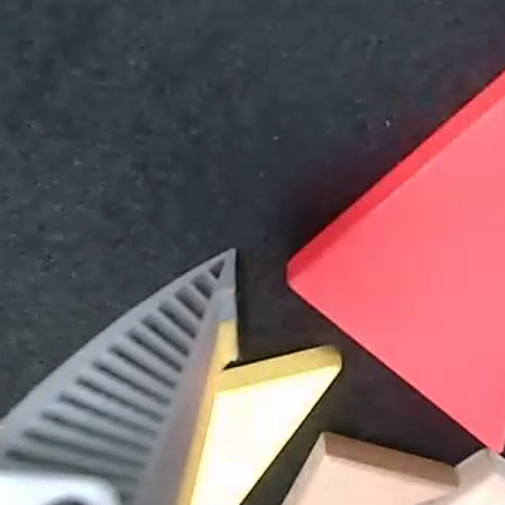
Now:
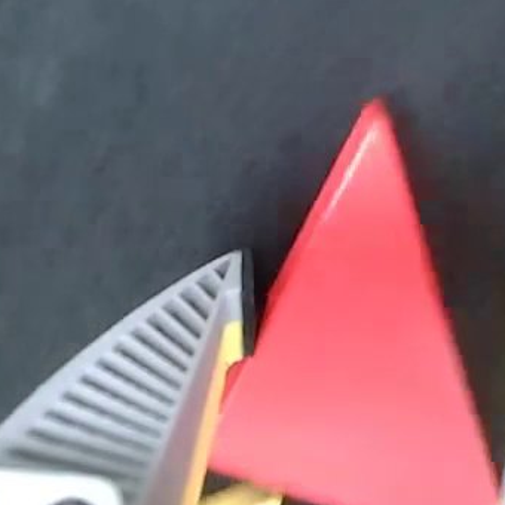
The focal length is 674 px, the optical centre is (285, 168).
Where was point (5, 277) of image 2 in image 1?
[150, 122]
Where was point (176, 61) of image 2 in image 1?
out of view
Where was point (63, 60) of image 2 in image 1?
out of view
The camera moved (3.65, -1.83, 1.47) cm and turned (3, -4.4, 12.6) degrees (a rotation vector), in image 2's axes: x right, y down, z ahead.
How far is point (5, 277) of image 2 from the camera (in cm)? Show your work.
Match in image 1: (150, 122)
Lens distortion: small
Corrected for the turn = (150, 122) rotated by (-3, 4.4, -12.6) degrees = (200, 182)
Shift in x = 200 - 5 = 195 px
Pixels from centre = 200 - 285 = -85 px
Depth = (focal length × move right - pixels from centre × move ahead) / shift = (674 × 3.65 - (-85) × 1.47) / 195 = (2460.1 - (-124.95)) / 195 = 2585.05 / 195 = 13.3 cm
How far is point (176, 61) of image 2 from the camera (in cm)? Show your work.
Match in image 1: out of view, so can't triangulate
Estimated depth ≈ 11.7 cm
